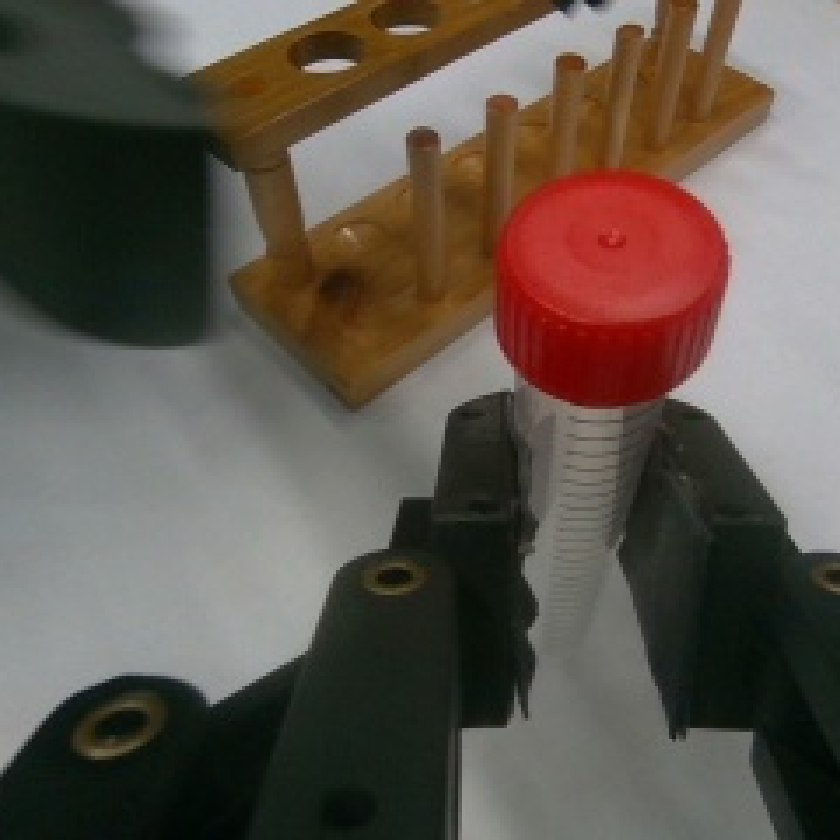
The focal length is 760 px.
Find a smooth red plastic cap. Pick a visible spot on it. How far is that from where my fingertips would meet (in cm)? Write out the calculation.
Where the fingertips would meet: at (559, 463), depth ≈ 11.2 cm
Smooth red plastic cap: at (610, 253), depth ≈ 5.4 cm
Forward = object depth - fingertip depth = 5.4 - 11.2 = -5.8 cm
Right of the fingertips ≈ -0.1 cm
Down from the fingertips ≈ -1.8 cm
Distance = √(forward² + right² + down²) = √((-5.8)² + (-0.1)² + (-1.8)²) = 6.1 cm
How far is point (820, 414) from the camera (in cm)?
24.8
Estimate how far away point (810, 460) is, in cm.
23.7
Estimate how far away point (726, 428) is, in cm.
24.4
